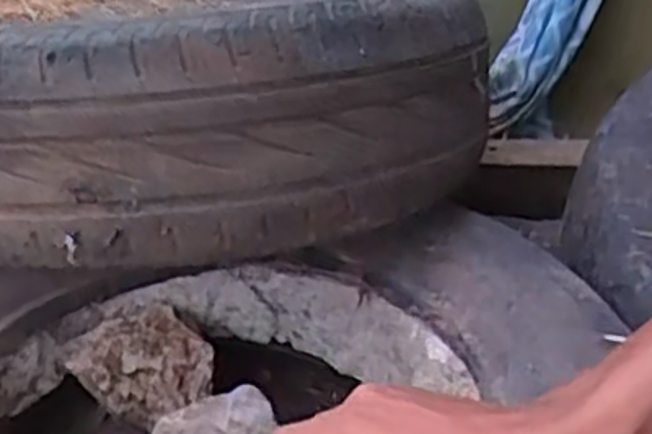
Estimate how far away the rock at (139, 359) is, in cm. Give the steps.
Endpoints: (103, 320), (185, 406)
Physical size ≈ 10.5 cm
Apparent size = √((185 − 103)² + (406 − 320)²) = 119 px
Focal length ≈ 920 px
Distance from the camera = focal length × physical size ÷ apparent size = 920 × 10.5 ÷ 119 = 81.2 cm
